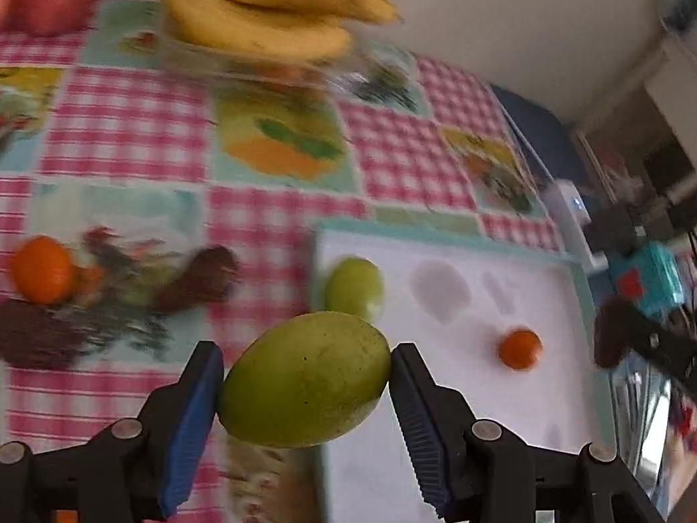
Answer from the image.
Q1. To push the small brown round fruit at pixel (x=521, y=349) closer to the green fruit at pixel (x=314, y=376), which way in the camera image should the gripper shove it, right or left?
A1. Left

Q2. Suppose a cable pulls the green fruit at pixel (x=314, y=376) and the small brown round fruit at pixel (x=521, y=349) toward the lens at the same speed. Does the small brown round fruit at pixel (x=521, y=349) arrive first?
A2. No

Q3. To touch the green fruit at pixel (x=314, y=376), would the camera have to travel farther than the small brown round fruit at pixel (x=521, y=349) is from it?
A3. No

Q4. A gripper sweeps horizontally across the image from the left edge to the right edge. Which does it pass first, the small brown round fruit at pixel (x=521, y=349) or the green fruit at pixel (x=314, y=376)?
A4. The green fruit

